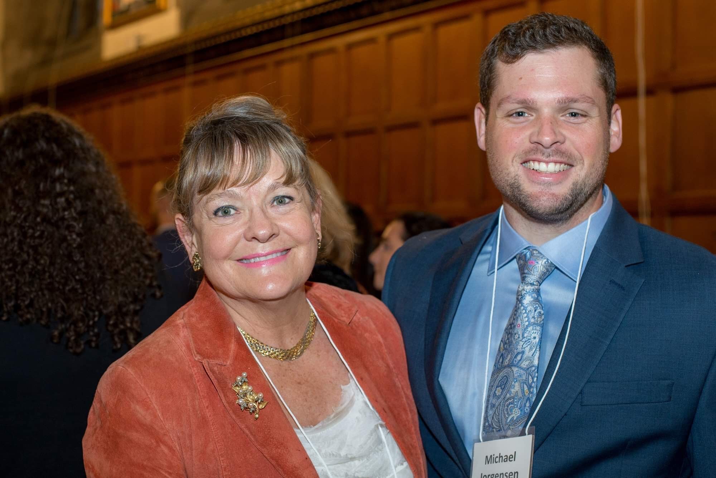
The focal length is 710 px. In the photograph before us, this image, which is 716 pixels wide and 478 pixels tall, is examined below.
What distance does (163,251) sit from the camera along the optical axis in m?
3.59

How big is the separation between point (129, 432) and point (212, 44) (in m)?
5.88

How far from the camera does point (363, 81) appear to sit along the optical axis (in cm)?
600

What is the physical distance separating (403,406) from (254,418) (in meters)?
0.54

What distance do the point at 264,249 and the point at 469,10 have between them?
3.96 meters

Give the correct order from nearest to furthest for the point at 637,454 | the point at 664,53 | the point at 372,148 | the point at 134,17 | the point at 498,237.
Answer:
the point at 637,454 → the point at 498,237 → the point at 664,53 → the point at 372,148 → the point at 134,17

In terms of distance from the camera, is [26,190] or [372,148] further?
[372,148]

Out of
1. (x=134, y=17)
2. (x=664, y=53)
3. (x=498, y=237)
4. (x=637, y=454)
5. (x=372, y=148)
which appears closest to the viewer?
(x=637, y=454)

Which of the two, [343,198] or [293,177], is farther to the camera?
[343,198]

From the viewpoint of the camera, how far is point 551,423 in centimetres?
177

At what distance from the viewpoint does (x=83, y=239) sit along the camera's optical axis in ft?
7.34

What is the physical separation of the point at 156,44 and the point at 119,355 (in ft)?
19.2

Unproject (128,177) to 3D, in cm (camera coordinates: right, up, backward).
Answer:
(-269, 73, -835)

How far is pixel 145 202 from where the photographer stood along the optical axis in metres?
8.15

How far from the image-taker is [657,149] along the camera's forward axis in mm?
4293

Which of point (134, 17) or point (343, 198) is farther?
point (134, 17)

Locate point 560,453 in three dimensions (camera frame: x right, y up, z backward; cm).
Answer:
(50, -53, -176)

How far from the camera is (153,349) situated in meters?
1.70

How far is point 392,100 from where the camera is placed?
5.80 meters

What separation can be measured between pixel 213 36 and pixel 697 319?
5956mm

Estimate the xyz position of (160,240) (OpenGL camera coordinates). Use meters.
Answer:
(-1.11, -0.01, -4.02)

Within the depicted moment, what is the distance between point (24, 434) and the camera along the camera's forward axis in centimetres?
205

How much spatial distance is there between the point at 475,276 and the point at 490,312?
0.51 feet
